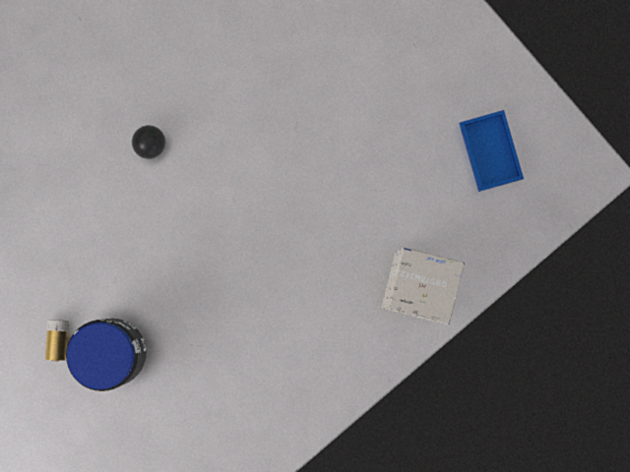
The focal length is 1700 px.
Between the spot at pixel (444, 357) and the box at (422, 285), the distance is ninety-eight centimetres.
The box at (422, 285) sits one hundred ninety-three centimetres from the camera.
The tray at (491, 150) lies at a distance from the battery at (56, 340) of about fifty-nine centimetres.
For the spot at pixel (444, 357) versus the spot at pixel (426, 314), the deeper object is the spot at pixel (444, 357).
The ball at (149, 142) lies at roughly two hundred ten centimetres from the camera.
